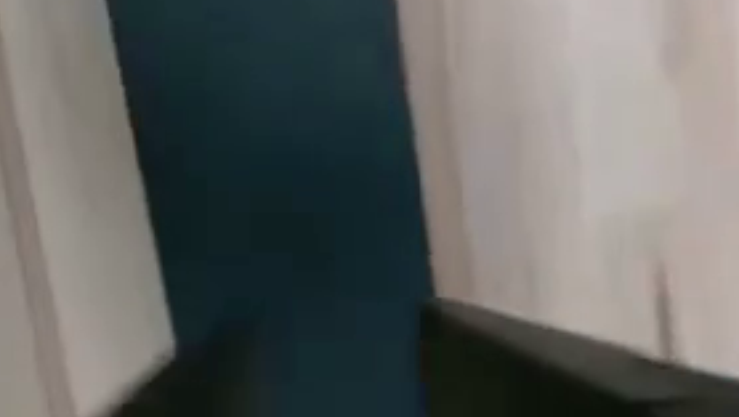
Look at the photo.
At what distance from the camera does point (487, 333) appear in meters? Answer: 0.095m
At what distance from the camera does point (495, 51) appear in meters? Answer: 0.210m
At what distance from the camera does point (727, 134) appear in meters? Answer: 0.229m
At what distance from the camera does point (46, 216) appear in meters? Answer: 0.193m
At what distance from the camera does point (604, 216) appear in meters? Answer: 0.226m
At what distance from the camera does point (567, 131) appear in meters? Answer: 0.219m
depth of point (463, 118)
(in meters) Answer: 0.212m
